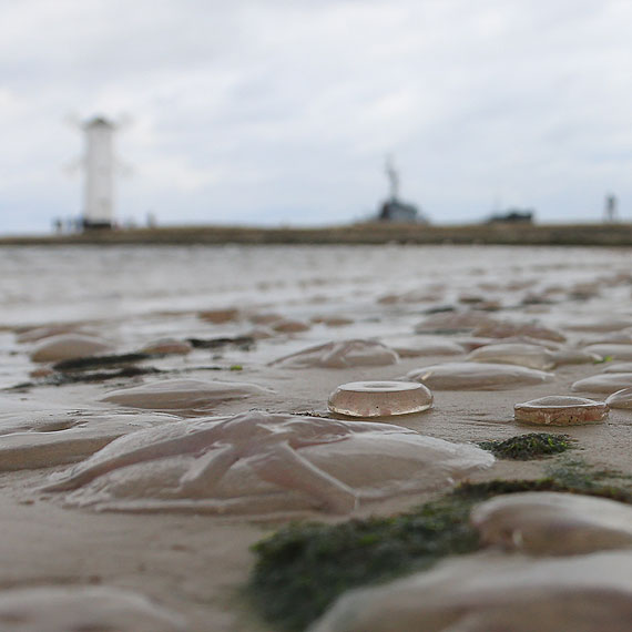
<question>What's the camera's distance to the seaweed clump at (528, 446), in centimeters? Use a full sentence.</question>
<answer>Relative to the camera, the seaweed clump at (528, 446) sits at a depth of 60 cm.</answer>
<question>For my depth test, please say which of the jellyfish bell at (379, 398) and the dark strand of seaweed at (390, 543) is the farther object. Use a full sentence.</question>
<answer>Depth comparison of the jellyfish bell at (379, 398) and the dark strand of seaweed at (390, 543): the farther is the jellyfish bell.</answer>
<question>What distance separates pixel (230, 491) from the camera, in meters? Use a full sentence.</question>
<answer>The distance between the lens and pixel (230, 491) is 0.53 m.</answer>
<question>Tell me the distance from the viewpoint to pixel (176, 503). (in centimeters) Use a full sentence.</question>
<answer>The z-distance from the camera to pixel (176, 503) is 52 cm.</answer>
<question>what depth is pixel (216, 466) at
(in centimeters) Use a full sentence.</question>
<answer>Pixel (216, 466) is at a depth of 54 cm.</answer>
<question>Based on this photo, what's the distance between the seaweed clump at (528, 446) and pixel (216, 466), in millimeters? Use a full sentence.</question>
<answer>A straight line from the seaweed clump at (528, 446) to pixel (216, 466) would be 165 mm long.</answer>
